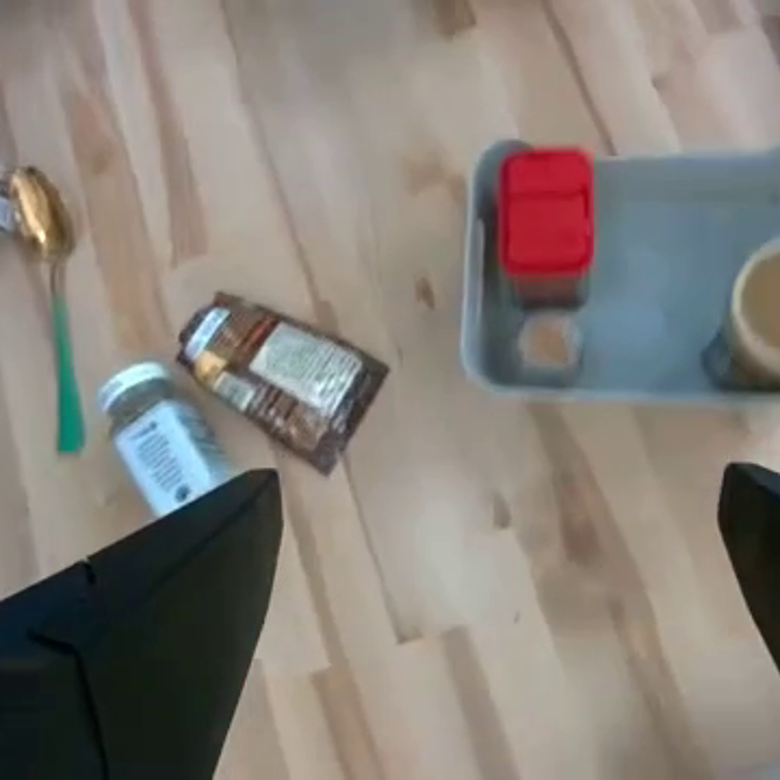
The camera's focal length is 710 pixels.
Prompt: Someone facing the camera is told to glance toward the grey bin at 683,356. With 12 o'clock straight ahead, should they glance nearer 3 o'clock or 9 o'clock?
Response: 9 o'clock

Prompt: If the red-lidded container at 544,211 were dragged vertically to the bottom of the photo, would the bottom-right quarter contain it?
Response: yes

